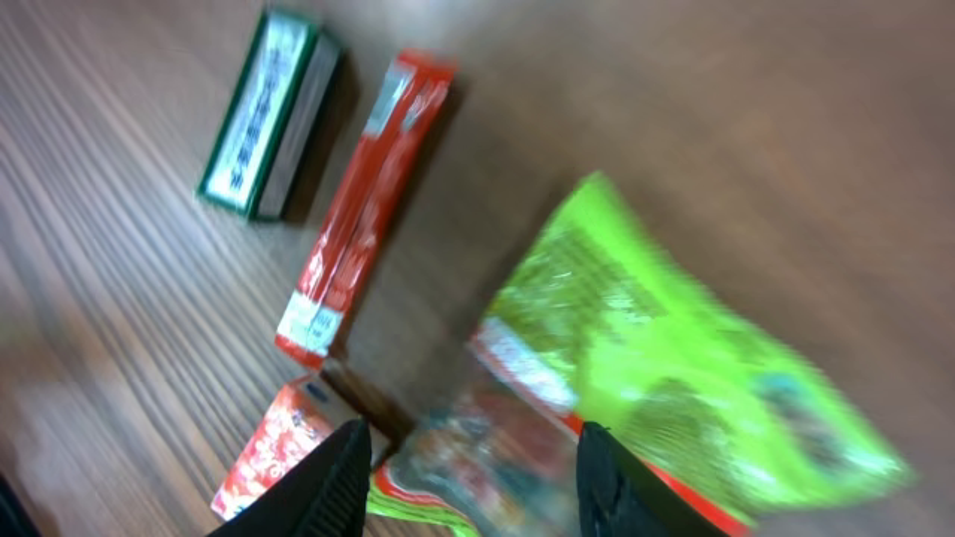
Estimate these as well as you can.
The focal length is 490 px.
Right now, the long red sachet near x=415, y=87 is 6.7 inches from the gripper tips.
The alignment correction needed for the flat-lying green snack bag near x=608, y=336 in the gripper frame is 2.1 inches to the right and 1.3 inches down.
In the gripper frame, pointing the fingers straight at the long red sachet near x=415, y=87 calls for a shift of 1.1 inches to the left and 2.1 inches up.
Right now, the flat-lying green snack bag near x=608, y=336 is 4.3 inches from the gripper tips.
